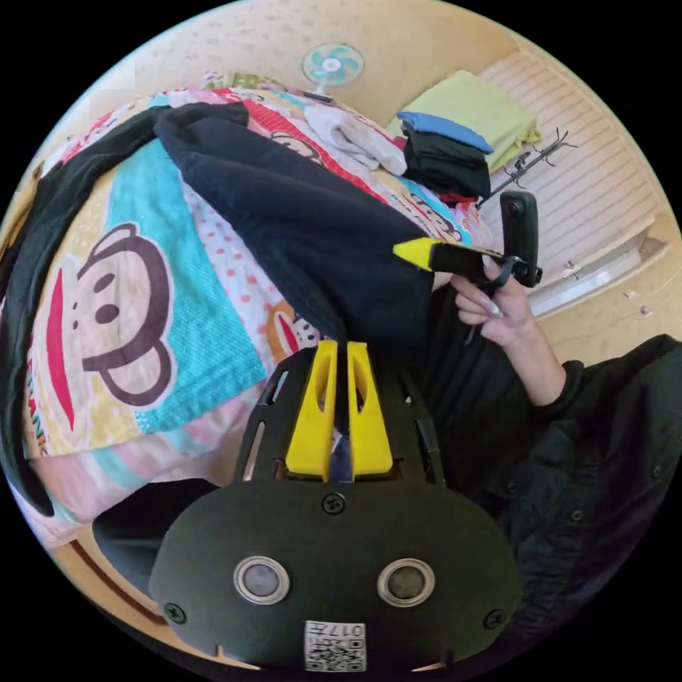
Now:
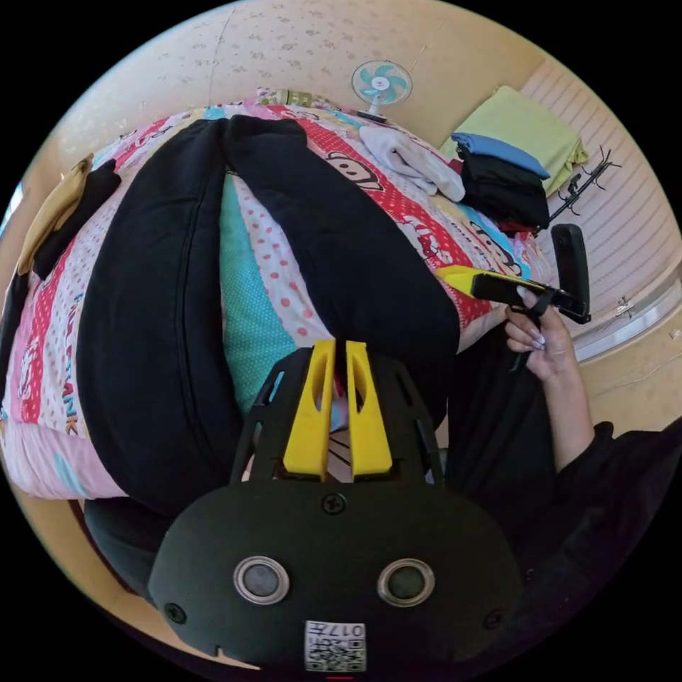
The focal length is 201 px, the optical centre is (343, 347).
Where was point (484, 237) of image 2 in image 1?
[424, 207]
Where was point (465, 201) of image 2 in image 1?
[406, 175]
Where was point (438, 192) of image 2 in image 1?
[380, 167]
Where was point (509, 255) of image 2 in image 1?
[449, 223]
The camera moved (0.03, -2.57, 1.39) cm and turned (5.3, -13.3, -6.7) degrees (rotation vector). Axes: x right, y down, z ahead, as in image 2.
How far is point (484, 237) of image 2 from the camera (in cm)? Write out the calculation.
Same point in image 1: (424, 207)
Lens distortion: too large to triangulate
Depth by eye ~ 42.6 cm
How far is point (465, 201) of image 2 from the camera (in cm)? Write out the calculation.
Same point in image 1: (406, 175)
Lens distortion: too large to triangulate
Depth by eye ~ 47.2 cm
